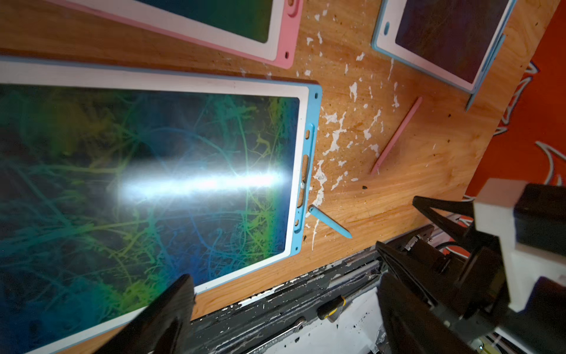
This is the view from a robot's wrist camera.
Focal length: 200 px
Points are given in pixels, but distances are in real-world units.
The vector from the point at (54, 126) to the point at (434, 166) has a length of 499 mm.
The pink stylus at pixel (397, 136) sits 275 mm from the camera.
Measured from the camera, the point at (434, 166) is 384 mm away.
